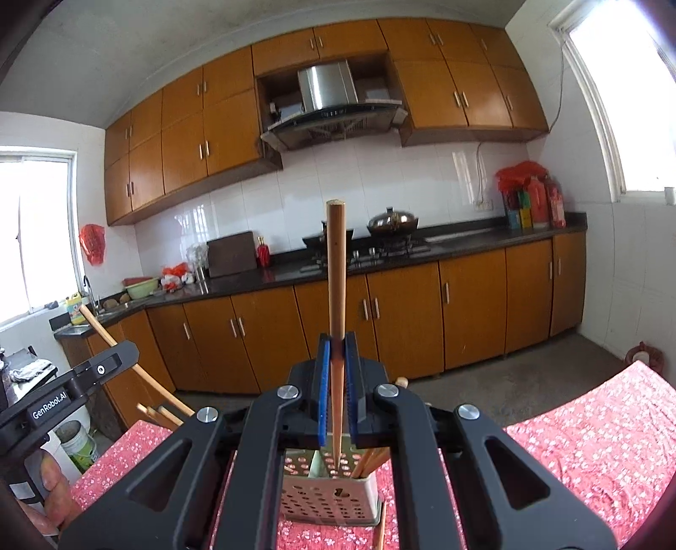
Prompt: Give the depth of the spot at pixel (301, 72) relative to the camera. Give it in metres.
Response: Approximately 1.37 m.

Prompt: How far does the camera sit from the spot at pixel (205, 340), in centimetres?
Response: About 148 cm.

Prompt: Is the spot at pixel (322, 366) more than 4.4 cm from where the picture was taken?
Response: yes

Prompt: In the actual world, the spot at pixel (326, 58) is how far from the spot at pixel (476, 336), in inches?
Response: About 79 in.

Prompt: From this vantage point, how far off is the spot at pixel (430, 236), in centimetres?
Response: Close to 181 cm.

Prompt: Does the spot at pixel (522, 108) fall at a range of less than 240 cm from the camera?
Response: yes

